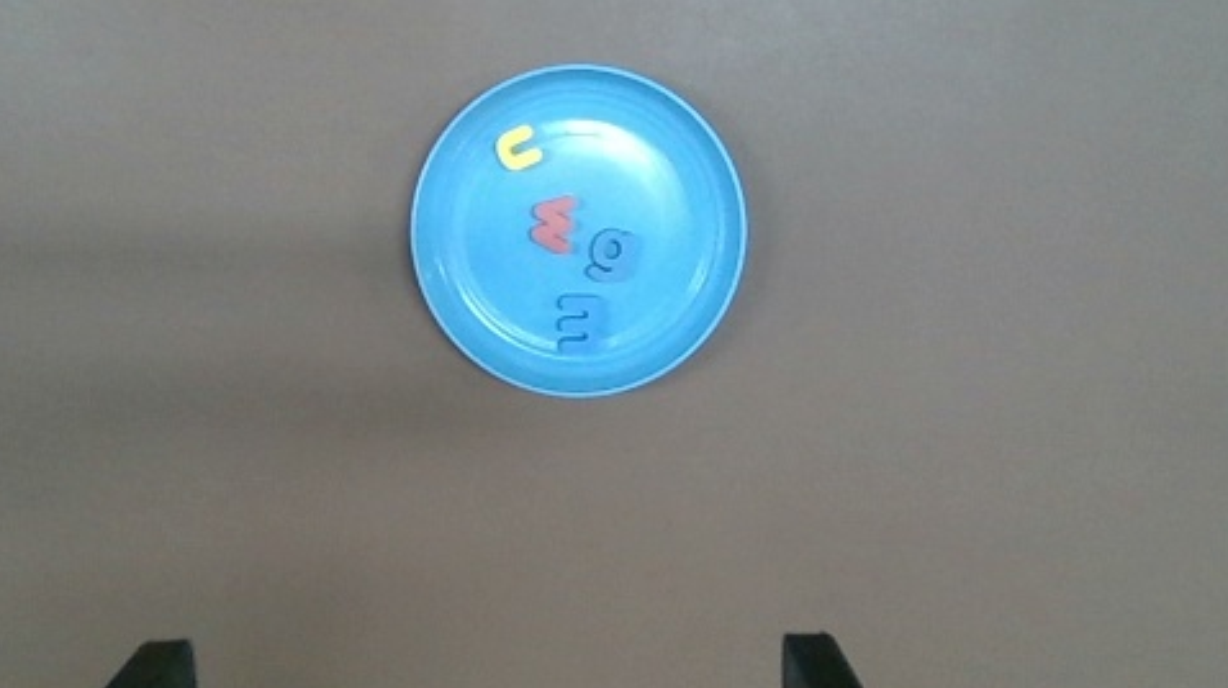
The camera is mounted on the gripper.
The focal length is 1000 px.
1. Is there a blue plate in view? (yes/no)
Yes
